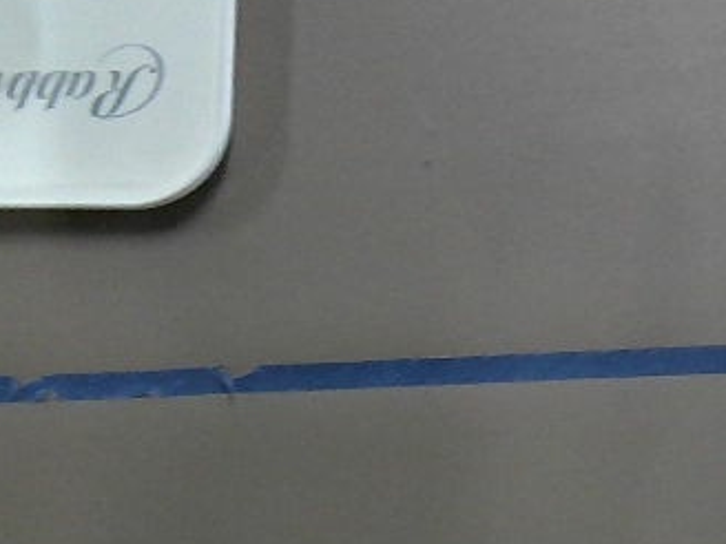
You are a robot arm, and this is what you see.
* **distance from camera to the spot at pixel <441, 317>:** 36.7 cm
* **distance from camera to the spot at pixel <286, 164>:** 38.6 cm
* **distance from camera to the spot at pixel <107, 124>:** 39.8 cm
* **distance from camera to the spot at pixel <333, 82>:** 38.6 cm
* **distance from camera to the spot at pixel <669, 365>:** 34.9 cm
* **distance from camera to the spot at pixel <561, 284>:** 36.0 cm
